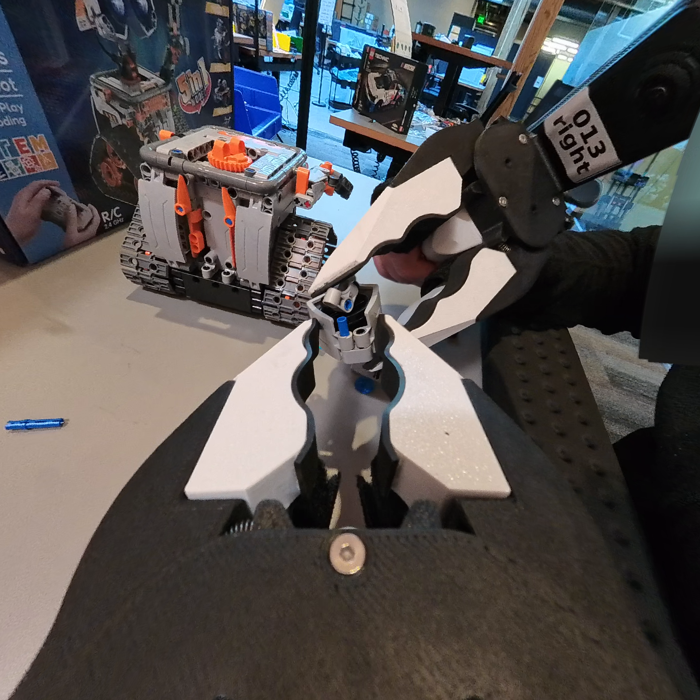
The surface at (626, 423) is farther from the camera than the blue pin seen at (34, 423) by 124.1 centimeters.
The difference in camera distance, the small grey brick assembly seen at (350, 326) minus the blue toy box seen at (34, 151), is -8.4 centimeters.
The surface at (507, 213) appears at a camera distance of 16.1 centimeters.
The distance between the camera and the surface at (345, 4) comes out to 485.6 centimeters.
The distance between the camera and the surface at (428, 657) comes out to 3.9 centimeters.
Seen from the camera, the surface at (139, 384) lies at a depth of 20.0 centimeters.
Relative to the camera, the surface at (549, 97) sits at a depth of 192.5 centimeters.
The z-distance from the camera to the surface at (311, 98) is 450.6 centimeters.
